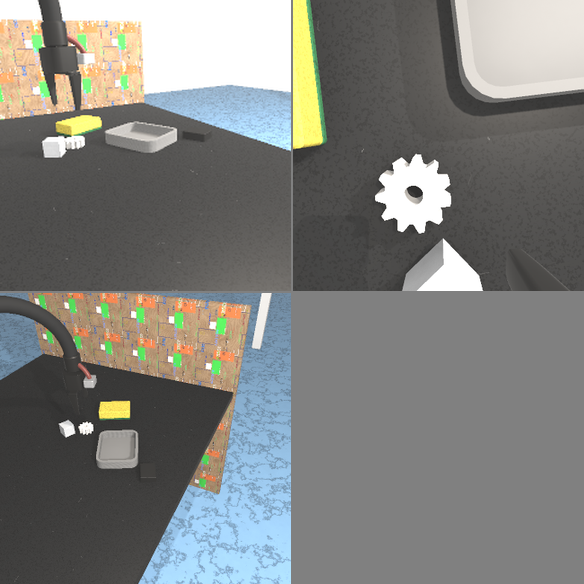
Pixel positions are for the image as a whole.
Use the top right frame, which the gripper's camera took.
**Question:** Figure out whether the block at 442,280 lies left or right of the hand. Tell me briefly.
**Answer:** For the block at 442,280, it's right.

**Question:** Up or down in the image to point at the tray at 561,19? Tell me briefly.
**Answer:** It has to go up to point at the tray at 561,19.

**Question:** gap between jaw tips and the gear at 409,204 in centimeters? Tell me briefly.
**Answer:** 8.0 cm from the fingertips.

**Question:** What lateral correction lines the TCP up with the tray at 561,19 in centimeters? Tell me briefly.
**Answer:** My estimate is 11.5 cm right.

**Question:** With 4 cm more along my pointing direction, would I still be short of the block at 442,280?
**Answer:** Yes.

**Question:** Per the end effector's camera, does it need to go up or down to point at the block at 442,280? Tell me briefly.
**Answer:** Needs to go down.

